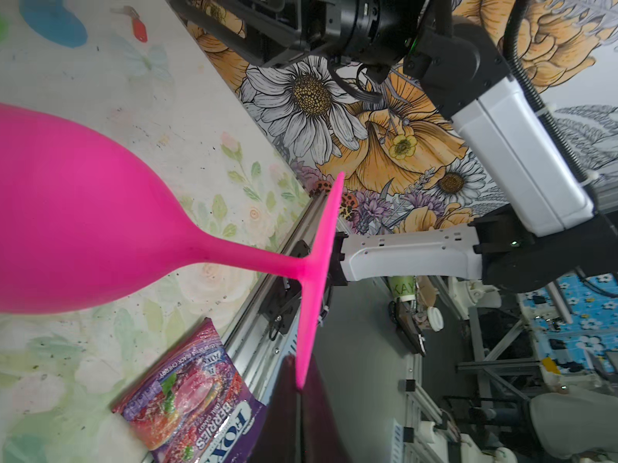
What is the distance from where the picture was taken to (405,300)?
0.827 meters

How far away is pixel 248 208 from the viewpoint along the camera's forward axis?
53.6 cm

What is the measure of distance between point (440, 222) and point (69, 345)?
76.8 cm

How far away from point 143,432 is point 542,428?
9.789 feet

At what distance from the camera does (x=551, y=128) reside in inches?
10.11

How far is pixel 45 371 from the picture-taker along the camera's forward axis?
25.8 cm

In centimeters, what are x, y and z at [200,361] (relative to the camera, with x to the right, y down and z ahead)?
(-14.5, 16.2, 34.8)

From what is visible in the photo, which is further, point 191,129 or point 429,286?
point 429,286

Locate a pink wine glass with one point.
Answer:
(58, 220)

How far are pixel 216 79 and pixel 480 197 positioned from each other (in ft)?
2.257

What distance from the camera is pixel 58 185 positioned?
8.6cm

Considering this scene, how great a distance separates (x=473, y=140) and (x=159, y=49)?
58.3 centimetres

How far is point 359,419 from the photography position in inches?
22.30

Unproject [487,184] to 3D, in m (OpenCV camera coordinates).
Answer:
(0.421, -0.105, 0.626)

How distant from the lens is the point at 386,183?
0.708 metres

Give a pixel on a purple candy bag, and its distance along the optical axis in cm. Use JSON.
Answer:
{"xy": [195, 401], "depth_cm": 32.4}

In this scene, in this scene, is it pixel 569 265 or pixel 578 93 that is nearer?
pixel 569 265

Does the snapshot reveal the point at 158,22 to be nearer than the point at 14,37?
No

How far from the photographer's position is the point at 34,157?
8.6 centimetres
